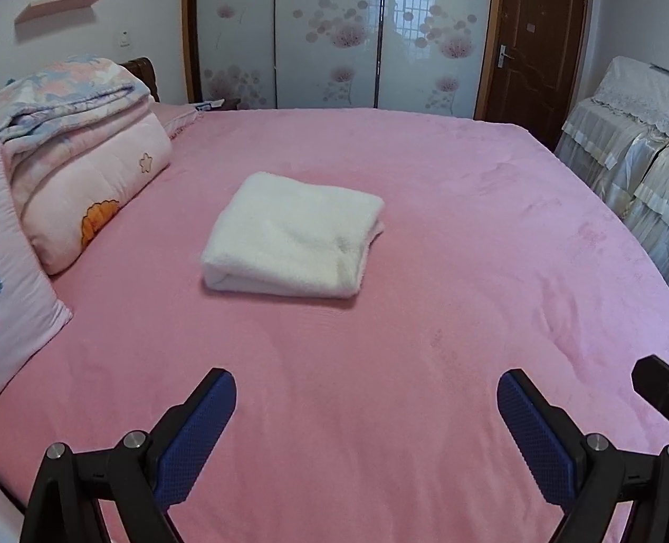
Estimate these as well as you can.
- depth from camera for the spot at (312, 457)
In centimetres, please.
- about 29.3cm
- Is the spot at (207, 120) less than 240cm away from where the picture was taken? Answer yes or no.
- yes
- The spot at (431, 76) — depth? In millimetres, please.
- about 1725mm
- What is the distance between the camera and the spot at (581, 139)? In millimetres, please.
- about 1448mm
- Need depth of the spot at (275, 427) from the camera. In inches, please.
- about 12.6in
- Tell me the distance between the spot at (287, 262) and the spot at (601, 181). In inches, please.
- about 69.1in
